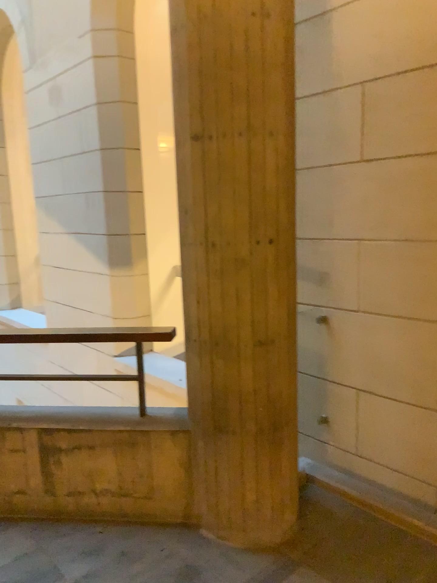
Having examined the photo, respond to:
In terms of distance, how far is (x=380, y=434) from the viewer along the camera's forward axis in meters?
2.58

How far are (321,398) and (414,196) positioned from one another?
1285 millimetres

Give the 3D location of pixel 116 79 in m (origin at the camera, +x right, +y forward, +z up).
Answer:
(-0.91, 4.33, 1.84)

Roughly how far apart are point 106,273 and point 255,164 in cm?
295

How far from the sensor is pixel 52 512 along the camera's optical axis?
96.1 inches

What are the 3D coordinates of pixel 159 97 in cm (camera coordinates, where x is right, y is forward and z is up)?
(-55, 455, 176)

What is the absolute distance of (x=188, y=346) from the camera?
2.14m

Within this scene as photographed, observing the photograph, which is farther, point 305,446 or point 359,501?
point 305,446

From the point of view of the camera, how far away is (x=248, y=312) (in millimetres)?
2006

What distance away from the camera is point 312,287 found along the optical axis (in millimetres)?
2811

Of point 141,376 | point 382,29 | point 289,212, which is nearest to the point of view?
point 289,212

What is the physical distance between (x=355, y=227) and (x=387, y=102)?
62cm

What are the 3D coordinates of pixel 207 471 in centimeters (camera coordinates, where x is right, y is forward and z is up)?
(-5, 219, -84)

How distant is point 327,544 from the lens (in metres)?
2.15

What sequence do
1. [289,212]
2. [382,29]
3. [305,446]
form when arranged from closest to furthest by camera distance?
[289,212]
[382,29]
[305,446]

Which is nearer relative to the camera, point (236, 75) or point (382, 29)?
point (236, 75)

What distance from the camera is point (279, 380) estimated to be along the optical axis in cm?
212

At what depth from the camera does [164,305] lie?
479 centimetres

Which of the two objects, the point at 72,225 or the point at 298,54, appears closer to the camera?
the point at 298,54

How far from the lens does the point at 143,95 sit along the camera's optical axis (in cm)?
457

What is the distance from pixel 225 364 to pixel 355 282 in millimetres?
942

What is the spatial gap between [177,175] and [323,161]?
0.95m

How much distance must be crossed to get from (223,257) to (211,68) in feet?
2.42
